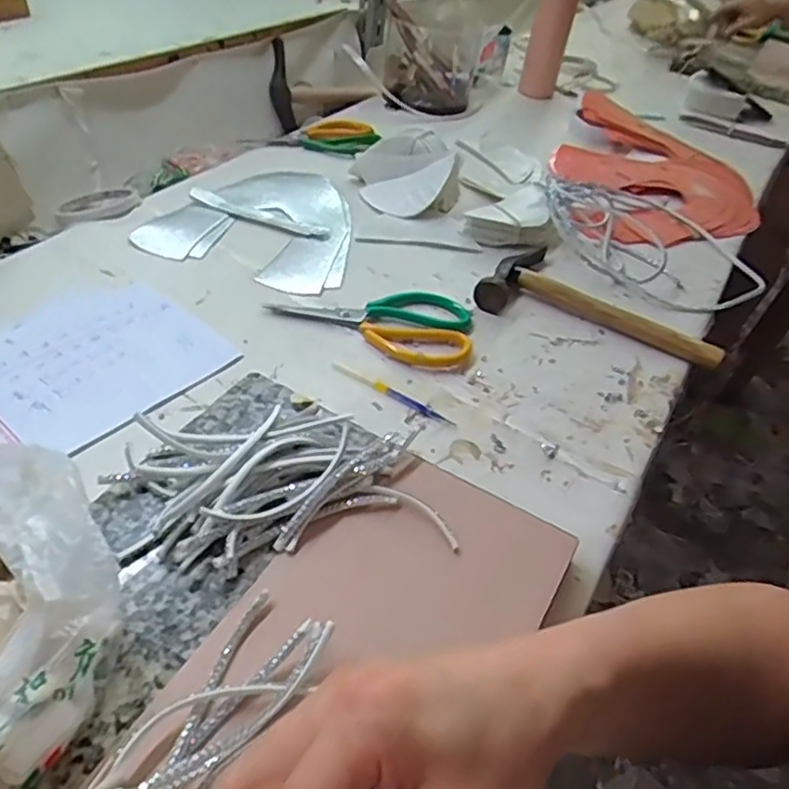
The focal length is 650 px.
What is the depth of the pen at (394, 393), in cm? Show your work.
Edge pixels: (334, 363), (451, 425)
Real size parallel to the image plane ≈ 11.1 cm
Size in pixels = √((451 - 334)² + (425 - 363)²) = 132 px
Distance from the camera = focal length × real size / size in pixels = 650 × 11.1 / 132 = 54.7 cm
